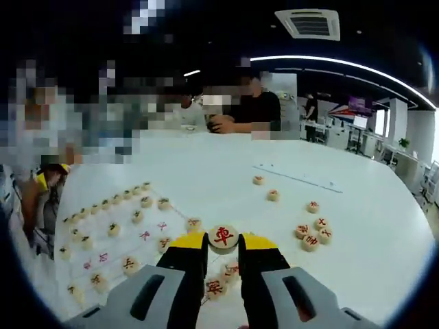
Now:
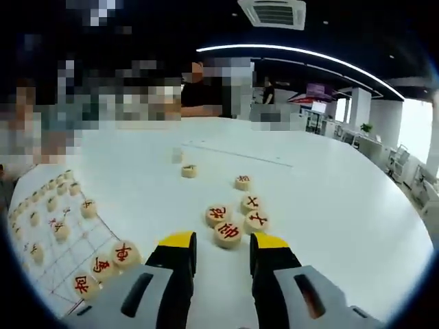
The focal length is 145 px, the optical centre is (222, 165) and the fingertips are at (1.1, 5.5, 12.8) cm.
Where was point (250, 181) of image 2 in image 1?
[319, 207]
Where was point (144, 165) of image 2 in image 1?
[230, 186]
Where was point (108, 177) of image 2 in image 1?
[198, 195]
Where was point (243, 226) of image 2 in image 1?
[318, 237]
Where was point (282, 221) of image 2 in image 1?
[343, 242]
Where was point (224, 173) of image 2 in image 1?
[298, 199]
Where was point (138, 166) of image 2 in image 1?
[224, 187]
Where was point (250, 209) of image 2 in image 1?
[321, 227]
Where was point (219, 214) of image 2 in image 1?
[304, 229]
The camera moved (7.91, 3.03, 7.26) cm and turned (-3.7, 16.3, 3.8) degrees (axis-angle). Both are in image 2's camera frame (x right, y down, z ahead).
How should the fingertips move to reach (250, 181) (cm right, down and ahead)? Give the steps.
Match in image 1: (319, 207)
Lens distortion: too large to triangulate
Estimated depth ≈ 20.7 cm
Right of the camera ≈ 4.1 cm
Down from the camera ≈ 2.4 cm
Offset = (right, down, depth) - fingertips = (4.1, 2.4, 20.7) - (1.1, 5.5, 12.8) = (3.0, -3.1, 7.9) cm
If I closed now, would that point be between the fingertips? no
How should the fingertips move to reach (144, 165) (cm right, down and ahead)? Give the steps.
Match in image 1: (230, 186)
Lens distortion: too large to triangulate
Estimated depth ≈ 25.4 cm
Right of the camera ≈ -15.2 cm
Down from the camera ≈ 0.0 cm
Offset = (right, down, depth) - fingertips = (-15.2, 0.0, 25.4) - (1.1, 5.5, 12.8) = (-16.3, -5.5, 12.6) cm
If I closed now, would that point be between the fingertips? no
